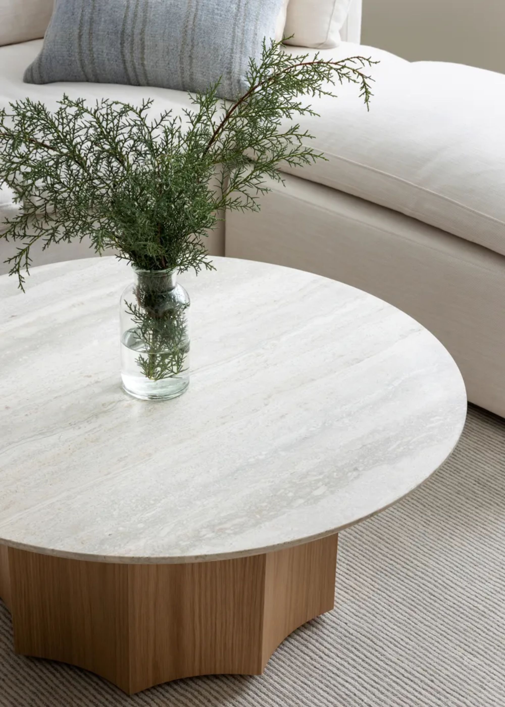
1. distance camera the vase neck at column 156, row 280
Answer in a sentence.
The range from the camera to the vase neck at column 156, row 280 is 1.98 metres.
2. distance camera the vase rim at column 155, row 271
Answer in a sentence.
The range from the camera to the vase rim at column 155, row 271 is 1.95 metres.
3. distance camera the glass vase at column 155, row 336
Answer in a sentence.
The range from the camera to the glass vase at column 155, row 336 is 2.02 metres.
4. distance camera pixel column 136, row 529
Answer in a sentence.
The range from the camera to pixel column 136, row 529 is 1.80 metres.
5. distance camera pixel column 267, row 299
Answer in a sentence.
The range from the camera to pixel column 267, row 299 is 2.36 metres.
